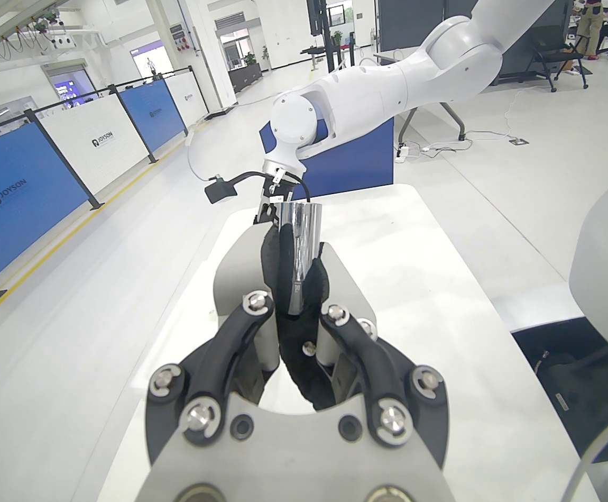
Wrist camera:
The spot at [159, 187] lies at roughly 305 cm from the camera.
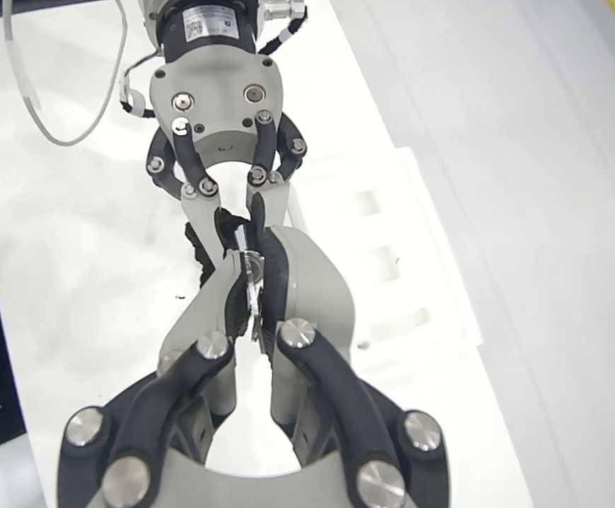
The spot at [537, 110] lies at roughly 163 cm from the camera.
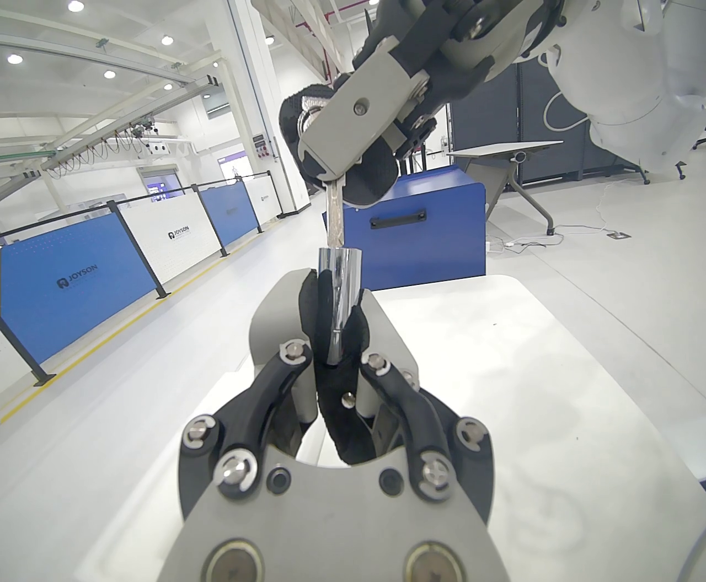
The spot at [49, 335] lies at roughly 213 cm from the camera.
